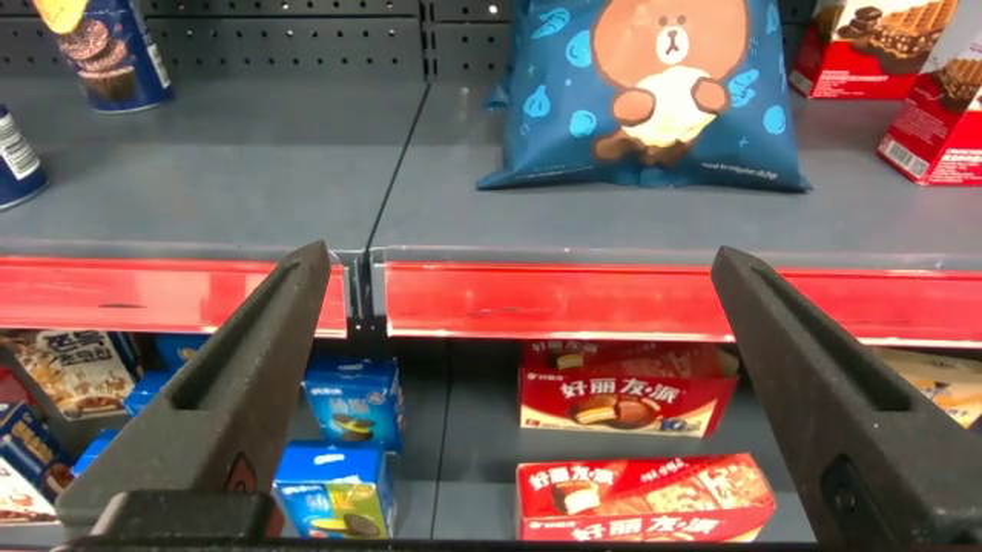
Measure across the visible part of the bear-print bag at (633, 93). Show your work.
Actual size ≈ 17.1 cm
Edge pixels: (506, 93), (787, 95)
Size in pixels = √((787 - 506)² + (95 - 93)²) = 281 px
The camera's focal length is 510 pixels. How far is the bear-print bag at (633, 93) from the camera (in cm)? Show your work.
Distance = focal length · actual size / size in pixels = 510 · 17.1 / 281 = 31.0 cm
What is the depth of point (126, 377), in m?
0.65
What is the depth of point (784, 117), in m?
0.30
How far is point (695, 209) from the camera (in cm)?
31.5
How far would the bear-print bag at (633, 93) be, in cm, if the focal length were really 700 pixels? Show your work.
Distance = focal length · actual size / size in pixels = 700 · 17.1 / 281 = 42.6 cm
